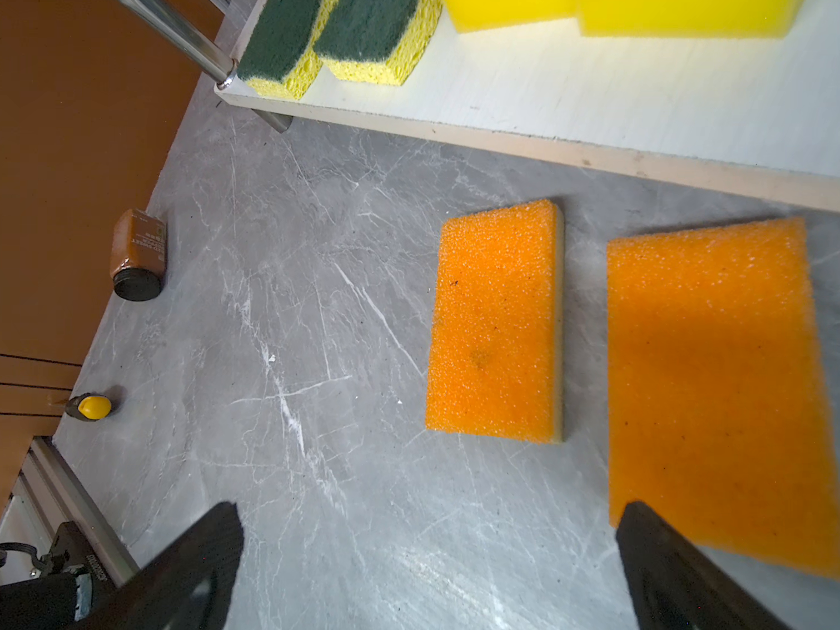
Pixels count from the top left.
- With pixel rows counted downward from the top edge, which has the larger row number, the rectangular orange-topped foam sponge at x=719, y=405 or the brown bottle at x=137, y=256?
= the rectangular orange-topped foam sponge
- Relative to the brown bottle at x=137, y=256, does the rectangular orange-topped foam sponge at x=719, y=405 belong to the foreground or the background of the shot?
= the foreground
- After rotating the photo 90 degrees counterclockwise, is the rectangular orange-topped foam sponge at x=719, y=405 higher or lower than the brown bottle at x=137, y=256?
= higher
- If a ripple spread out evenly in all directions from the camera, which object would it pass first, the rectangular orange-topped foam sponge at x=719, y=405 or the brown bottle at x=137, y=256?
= the rectangular orange-topped foam sponge
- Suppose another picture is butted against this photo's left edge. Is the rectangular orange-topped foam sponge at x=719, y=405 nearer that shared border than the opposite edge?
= no
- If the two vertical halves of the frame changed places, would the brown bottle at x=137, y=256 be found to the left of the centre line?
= no
